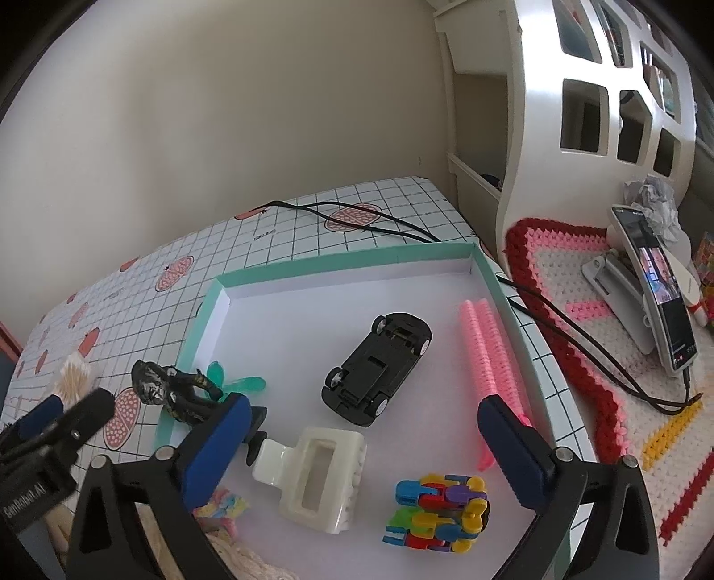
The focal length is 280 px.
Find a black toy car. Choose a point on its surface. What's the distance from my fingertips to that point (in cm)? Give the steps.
Where the fingertips would meet: pixel (364, 390), depth ≈ 12.9 cm
Black toy car: pixel (377, 368), depth ≈ 14.4 cm
Forward = object depth − fingertip depth = 14.4 − 12.9 = 1.5 cm
Right of the fingertips ≈ 0.7 cm
Down from the fingertips ≈ -0.8 cm
Straight-line distance = √(forward² + right² + down²) = √(1.5² + 0.7² + (-0.8)²) = 1.8 cm
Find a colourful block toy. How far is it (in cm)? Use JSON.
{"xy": [440, 509], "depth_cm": 8.9}
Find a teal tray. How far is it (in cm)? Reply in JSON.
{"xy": [348, 261], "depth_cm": 22.1}
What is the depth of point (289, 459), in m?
0.120
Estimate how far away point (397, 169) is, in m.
0.444
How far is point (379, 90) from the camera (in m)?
0.333
